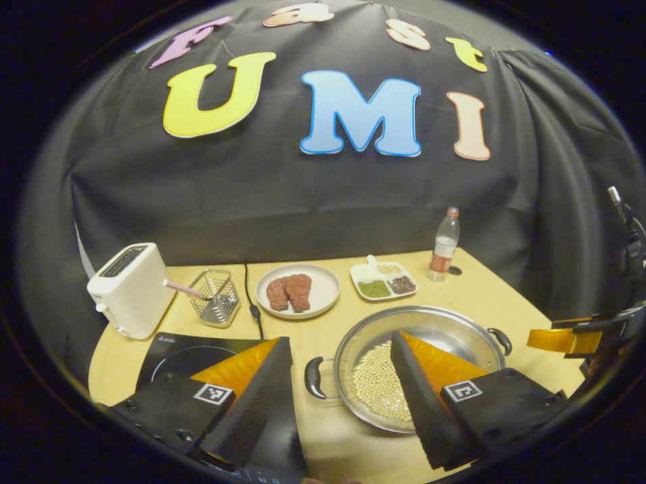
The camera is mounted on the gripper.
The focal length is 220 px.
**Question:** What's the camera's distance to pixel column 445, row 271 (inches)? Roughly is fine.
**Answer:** 21 inches

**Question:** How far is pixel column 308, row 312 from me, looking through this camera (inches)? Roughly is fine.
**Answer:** 18 inches

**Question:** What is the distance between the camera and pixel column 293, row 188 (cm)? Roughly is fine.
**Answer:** 61 centimetres

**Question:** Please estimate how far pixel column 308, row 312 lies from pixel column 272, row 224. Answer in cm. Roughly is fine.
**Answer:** 33 centimetres

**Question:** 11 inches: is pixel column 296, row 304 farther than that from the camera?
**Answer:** Yep

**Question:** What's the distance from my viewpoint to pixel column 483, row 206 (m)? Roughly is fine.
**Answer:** 0.69 metres

